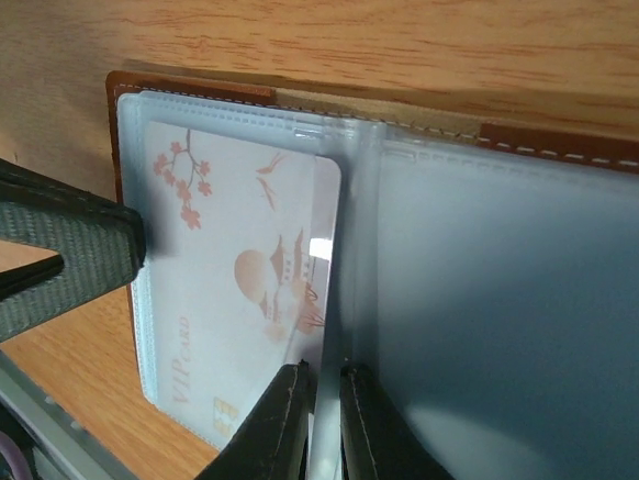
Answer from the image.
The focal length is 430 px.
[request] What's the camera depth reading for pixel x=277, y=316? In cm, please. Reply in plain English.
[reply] About 9.4 cm from the camera.
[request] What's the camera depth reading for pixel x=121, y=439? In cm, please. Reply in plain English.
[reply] About 18.6 cm from the camera.
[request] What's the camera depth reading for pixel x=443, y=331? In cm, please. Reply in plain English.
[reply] About 7.5 cm from the camera.
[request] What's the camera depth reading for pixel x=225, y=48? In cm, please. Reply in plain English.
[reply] About 9.5 cm from the camera.
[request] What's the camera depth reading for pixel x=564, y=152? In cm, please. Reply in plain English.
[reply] About 6.2 cm from the camera.
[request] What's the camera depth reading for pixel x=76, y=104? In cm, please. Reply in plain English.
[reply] About 13.7 cm from the camera.
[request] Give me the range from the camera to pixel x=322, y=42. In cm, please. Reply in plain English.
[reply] I'd say 8.1 cm.
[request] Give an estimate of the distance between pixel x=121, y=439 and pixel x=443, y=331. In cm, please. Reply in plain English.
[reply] About 16.9 cm apart.
